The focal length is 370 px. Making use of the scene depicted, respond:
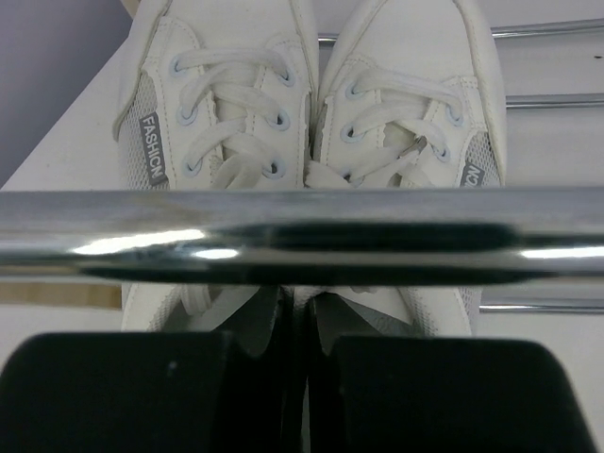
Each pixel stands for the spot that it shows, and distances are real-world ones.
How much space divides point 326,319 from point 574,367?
0.616ft

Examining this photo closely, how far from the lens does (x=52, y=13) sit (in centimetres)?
26.1

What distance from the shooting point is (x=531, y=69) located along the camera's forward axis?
0.24 m

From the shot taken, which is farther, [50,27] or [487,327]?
[50,27]

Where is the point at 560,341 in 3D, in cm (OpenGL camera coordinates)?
(14.3, -6.3, -20.3)

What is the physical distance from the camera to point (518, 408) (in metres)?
0.03

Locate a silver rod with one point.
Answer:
(302, 237)

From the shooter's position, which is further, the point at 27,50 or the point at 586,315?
the point at 27,50

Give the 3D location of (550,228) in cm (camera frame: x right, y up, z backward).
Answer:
(5.5, 0.0, -8.1)

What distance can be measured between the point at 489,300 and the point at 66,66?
0.35 m

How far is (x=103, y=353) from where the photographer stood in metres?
0.03

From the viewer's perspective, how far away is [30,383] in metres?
0.03

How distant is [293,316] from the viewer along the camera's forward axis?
0.345 ft

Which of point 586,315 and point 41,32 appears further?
point 41,32

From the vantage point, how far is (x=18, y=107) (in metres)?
0.28

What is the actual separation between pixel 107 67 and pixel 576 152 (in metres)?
0.33

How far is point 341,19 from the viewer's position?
26.0cm
